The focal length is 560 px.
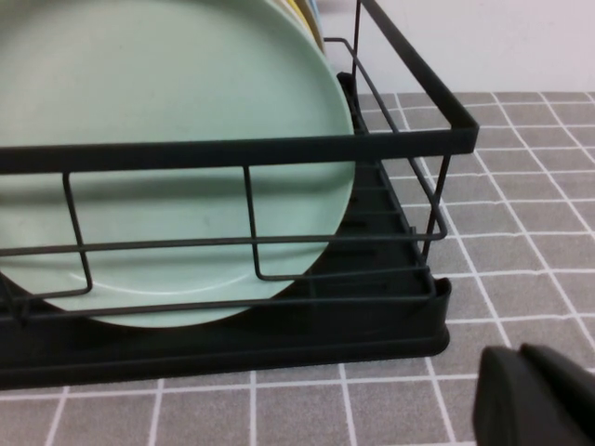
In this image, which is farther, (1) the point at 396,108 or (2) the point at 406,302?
(1) the point at 396,108

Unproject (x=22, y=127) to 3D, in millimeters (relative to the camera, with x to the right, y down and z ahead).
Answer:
(-132, -52, 275)

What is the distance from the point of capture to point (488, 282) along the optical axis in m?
0.37

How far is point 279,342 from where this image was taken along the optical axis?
31.1 cm

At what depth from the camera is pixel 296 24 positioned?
0.875ft

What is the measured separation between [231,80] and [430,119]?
0.30 metres

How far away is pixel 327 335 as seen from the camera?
315 millimetres

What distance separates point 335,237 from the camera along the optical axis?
0.962 feet

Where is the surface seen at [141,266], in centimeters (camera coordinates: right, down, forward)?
(-8.5, 1.7, 31.2)

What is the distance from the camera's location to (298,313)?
32.3cm

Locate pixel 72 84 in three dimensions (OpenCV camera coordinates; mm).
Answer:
(-106, -72, 272)

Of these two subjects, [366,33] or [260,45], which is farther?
[366,33]

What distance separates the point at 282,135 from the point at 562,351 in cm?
20.5

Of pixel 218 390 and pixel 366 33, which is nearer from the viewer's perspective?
pixel 218 390

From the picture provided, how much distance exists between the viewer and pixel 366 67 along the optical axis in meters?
0.55

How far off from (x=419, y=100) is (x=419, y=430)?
1.184 ft

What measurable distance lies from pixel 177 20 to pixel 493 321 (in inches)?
9.72

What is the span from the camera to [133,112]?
282mm

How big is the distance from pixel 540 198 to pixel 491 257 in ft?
0.30

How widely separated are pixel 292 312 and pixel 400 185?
174 mm

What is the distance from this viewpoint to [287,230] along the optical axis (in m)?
0.32
